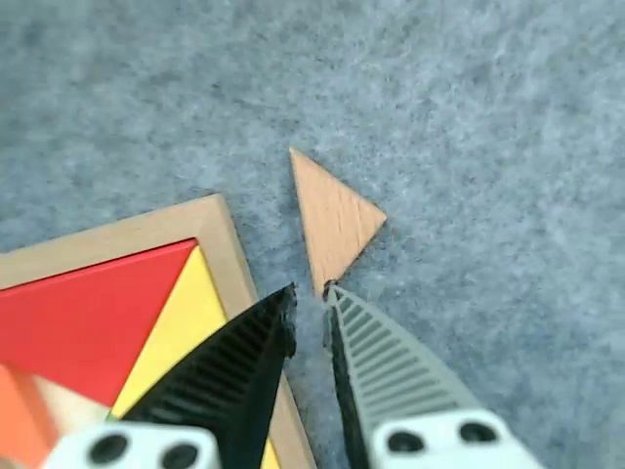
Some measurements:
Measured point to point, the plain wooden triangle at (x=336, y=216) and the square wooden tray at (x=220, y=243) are 4 cm apart.
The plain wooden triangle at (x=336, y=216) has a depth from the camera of 13 cm.
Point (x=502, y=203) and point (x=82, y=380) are 15 cm apart.
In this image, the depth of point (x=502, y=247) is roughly 14 cm.
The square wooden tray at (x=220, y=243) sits 13 cm from the camera.
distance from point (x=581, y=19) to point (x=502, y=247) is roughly 7 cm
